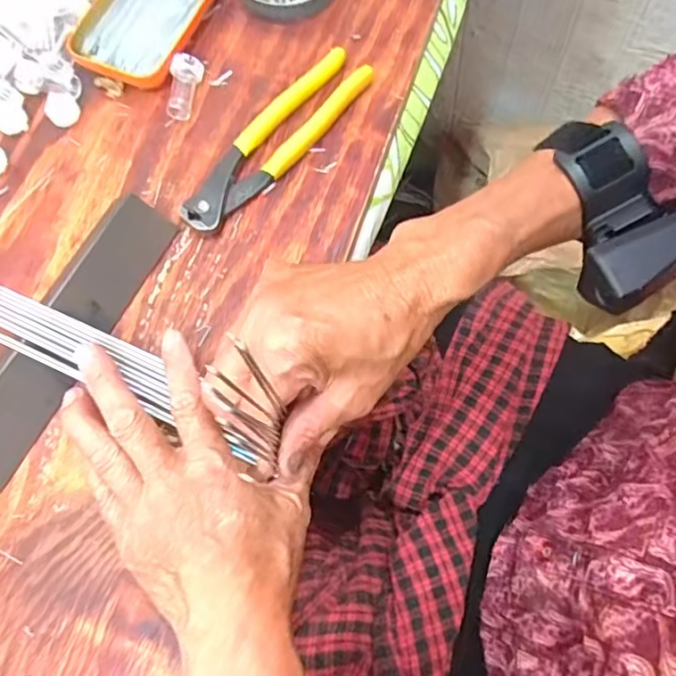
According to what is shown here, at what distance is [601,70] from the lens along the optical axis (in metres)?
0.88

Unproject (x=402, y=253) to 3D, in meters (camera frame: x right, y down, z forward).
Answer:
(0.033, -0.043, 0.297)

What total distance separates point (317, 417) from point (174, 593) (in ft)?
0.37

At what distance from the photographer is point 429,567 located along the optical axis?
0.45 metres

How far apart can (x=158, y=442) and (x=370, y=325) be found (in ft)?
0.44

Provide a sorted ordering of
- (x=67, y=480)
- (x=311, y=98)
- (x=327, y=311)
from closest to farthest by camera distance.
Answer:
1. (x=327, y=311)
2. (x=67, y=480)
3. (x=311, y=98)

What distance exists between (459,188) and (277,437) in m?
0.91

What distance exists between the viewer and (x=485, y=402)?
1.618ft

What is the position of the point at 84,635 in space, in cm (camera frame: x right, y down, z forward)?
(-13.8, 16.2, 31.7)

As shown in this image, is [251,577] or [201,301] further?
[201,301]

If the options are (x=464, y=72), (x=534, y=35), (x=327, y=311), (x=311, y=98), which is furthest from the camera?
(x=464, y=72)

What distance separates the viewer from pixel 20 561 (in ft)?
1.09

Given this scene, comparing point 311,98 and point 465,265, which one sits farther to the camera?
point 311,98

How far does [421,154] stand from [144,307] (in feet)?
3.01

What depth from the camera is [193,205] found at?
0.38m

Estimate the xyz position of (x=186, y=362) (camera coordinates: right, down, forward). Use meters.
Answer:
(-0.086, 0.014, 0.332)

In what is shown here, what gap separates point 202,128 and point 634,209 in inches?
11.32

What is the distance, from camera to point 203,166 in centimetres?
40.7

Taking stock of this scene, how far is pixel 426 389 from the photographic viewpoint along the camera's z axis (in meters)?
0.56

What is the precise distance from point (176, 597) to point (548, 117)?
3.216ft

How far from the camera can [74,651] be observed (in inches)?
12.42

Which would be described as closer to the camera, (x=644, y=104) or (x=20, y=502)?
(x=644, y=104)

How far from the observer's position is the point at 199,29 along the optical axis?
0.44 meters
